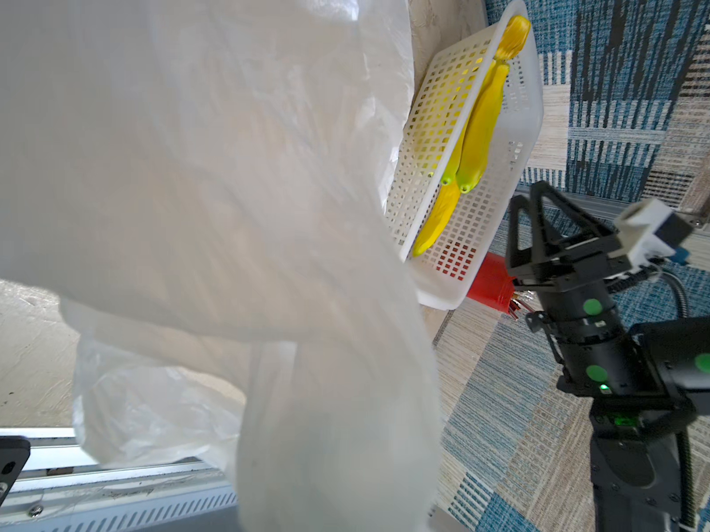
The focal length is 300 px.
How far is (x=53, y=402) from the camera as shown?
0.758ft

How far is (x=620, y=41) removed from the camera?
503 mm

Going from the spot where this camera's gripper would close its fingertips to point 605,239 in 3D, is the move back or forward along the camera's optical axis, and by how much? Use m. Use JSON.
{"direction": "forward", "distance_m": 0.204}

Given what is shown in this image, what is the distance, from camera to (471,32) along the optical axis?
1.635 ft

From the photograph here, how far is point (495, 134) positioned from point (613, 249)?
383 mm

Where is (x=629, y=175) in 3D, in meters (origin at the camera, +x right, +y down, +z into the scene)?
(0.603, -0.190, 0.725)

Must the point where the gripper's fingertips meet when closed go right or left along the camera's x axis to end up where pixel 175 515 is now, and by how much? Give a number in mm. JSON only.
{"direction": "left", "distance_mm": 221}

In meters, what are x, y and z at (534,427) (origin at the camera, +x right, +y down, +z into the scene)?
(0.415, 0.353, 0.758)

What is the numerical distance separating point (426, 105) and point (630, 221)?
0.265 meters

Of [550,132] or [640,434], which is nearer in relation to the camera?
[640,434]

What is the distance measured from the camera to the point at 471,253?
2.064ft

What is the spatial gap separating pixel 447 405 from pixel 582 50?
0.788 metres

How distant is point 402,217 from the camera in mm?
398

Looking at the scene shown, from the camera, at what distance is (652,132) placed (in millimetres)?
614

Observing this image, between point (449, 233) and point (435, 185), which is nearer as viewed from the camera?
point (435, 185)

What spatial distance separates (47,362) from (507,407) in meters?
0.890

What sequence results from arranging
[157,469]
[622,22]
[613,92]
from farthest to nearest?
[613,92] > [622,22] > [157,469]

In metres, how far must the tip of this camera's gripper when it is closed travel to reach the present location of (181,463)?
0.368

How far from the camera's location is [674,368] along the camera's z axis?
0.941 ft

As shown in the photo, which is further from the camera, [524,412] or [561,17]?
[524,412]

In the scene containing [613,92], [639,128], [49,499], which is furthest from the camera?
[639,128]

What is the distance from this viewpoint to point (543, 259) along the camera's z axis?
0.311m

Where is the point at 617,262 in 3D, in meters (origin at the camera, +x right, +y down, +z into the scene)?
(0.235, -0.004, 0.297)

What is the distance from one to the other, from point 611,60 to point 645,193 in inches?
13.93

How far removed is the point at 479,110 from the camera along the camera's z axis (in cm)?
41.5

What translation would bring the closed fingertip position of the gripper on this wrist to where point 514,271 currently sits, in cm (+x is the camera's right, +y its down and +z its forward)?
(18.7, -4.3, 26.1)
